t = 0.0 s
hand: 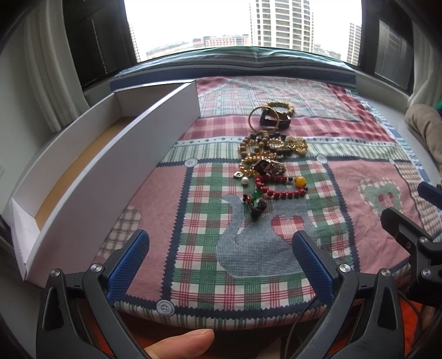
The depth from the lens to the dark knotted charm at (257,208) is 21.5 cm.
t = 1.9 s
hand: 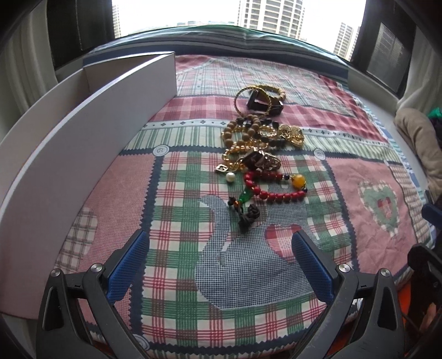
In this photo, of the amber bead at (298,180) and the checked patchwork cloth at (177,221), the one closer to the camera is the checked patchwork cloth.
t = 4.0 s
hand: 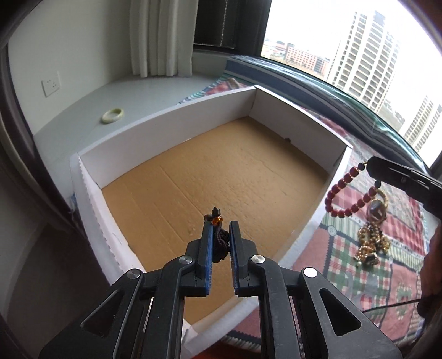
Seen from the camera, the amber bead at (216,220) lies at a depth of 12.2 cm.
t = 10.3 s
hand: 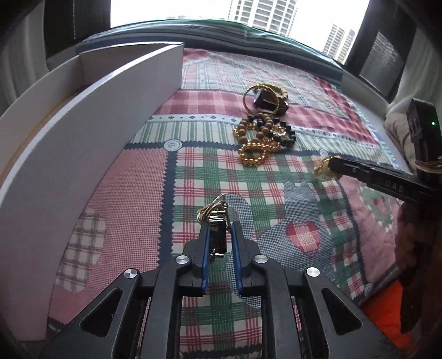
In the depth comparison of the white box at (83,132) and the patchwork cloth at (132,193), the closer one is the white box.
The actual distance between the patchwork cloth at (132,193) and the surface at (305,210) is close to 19.9 cm.
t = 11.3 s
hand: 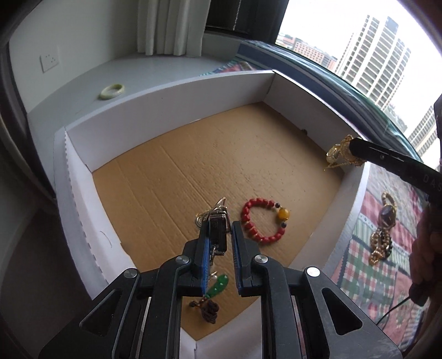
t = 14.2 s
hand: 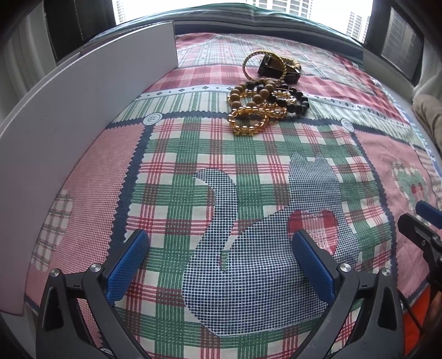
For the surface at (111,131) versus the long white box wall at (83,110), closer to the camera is the long white box wall at (83,110).
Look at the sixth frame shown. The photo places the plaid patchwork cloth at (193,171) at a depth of 13.4 cm.
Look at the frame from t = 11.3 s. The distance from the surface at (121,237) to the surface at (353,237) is 38.4 cm.
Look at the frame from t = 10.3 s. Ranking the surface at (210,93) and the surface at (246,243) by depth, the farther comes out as the surface at (210,93).
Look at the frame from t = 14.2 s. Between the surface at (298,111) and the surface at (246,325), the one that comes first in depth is the surface at (246,325).
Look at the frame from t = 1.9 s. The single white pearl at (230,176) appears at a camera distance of 19.7 cm.
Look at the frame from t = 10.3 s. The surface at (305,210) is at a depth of 18.7 cm.
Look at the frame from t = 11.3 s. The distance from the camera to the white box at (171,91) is 22.6 cm.
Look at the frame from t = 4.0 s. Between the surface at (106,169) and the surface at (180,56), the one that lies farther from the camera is the surface at (180,56).
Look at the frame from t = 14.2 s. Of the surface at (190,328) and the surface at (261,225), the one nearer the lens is the surface at (190,328).
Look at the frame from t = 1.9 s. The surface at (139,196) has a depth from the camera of 18.0 cm.
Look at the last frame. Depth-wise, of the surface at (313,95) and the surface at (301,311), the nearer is the surface at (301,311).
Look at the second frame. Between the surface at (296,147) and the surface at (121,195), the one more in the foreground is the surface at (121,195).
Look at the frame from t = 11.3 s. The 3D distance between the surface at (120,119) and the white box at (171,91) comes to 8.7 cm.
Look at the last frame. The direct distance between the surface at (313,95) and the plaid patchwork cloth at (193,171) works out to 21.8 cm.
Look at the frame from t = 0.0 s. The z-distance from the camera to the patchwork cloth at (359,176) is 24.0 cm.
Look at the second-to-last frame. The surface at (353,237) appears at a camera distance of 23.8 cm.
